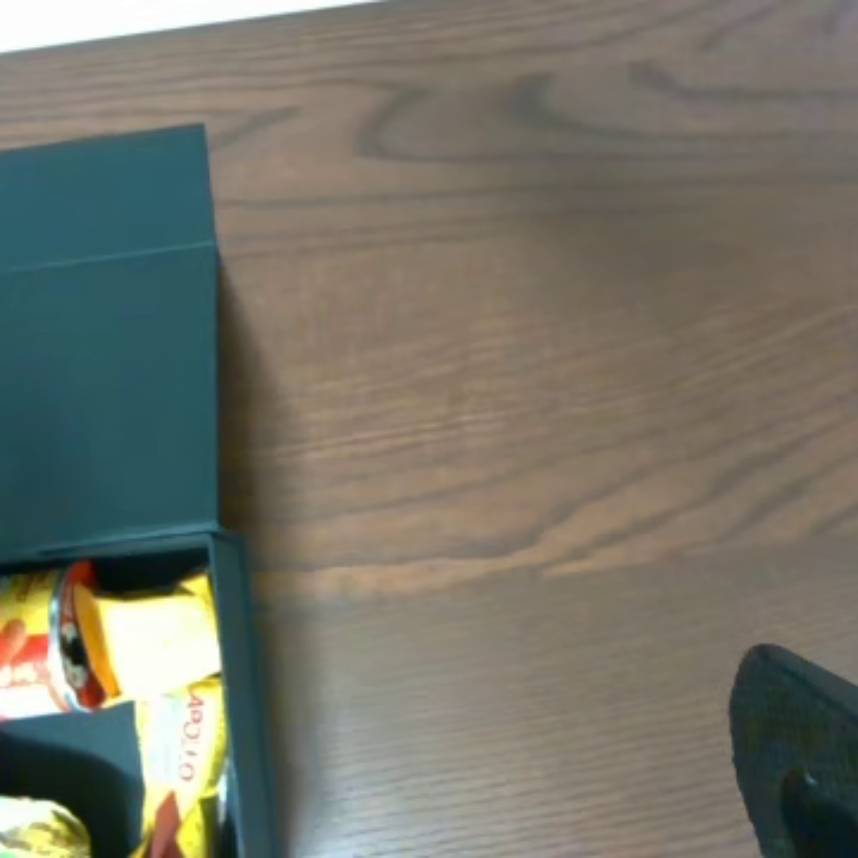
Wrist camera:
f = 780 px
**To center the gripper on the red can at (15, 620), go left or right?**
left

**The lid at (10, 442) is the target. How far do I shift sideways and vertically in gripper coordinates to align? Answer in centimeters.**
left 15.8 cm and down 8.6 cm

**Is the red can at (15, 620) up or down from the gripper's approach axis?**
down

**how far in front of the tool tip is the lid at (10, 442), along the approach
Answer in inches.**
9.9 in

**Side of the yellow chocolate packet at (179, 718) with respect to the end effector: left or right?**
left

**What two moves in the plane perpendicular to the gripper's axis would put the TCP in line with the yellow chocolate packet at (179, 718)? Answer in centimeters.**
left 8.0 cm and down 20.8 cm

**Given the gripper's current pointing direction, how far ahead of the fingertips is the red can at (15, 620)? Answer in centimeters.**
19.4 cm

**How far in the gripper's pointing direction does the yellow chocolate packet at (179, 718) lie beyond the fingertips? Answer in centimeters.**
20.3 cm

